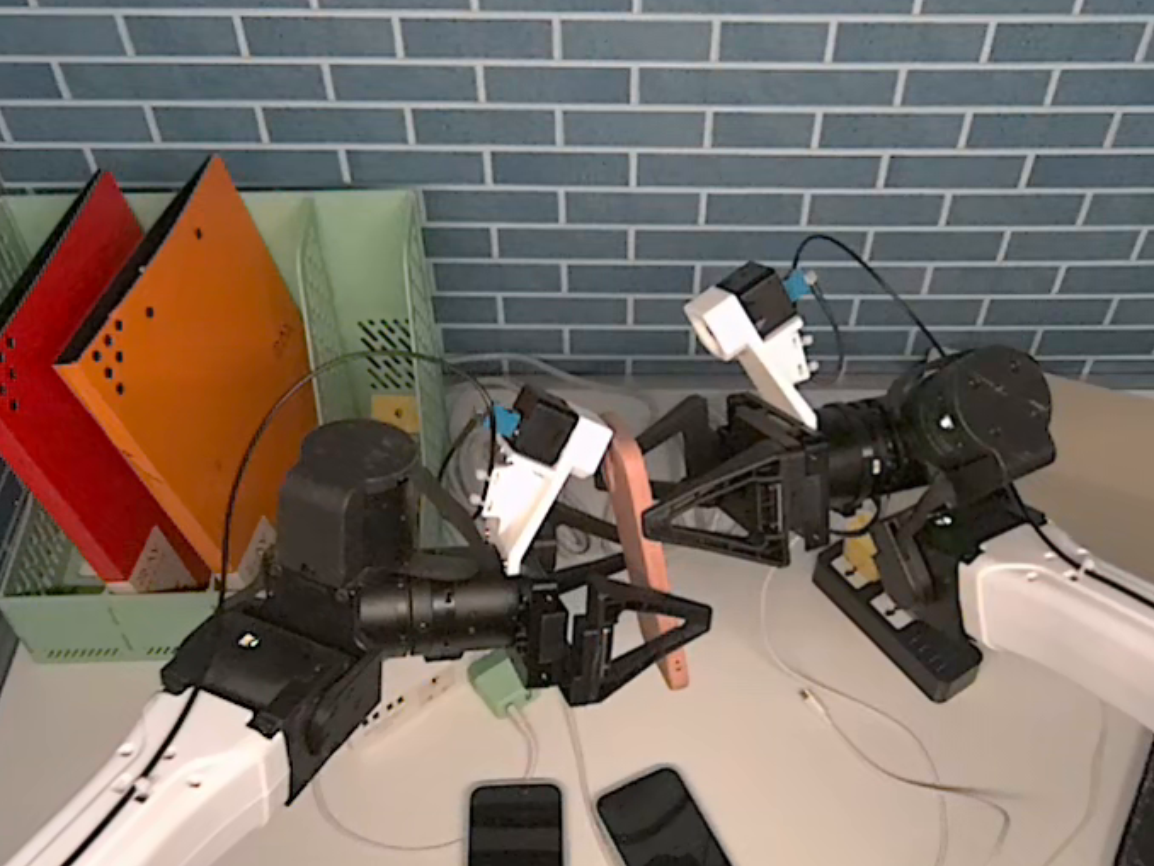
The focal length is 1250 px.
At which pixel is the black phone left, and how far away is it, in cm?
(514, 831), 93.7 cm
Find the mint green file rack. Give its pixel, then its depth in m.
(19, 230), 1.003 m
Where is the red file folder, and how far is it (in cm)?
(16, 383), 83.6 cm
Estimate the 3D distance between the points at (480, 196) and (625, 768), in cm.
51.0
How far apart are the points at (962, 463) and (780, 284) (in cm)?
13.4
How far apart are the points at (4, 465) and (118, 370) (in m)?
0.112
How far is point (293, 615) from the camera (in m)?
0.614
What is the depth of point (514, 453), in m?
0.641
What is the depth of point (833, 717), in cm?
100.0
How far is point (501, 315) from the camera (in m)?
1.208
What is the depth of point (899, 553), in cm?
70.1
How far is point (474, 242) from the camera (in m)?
1.148
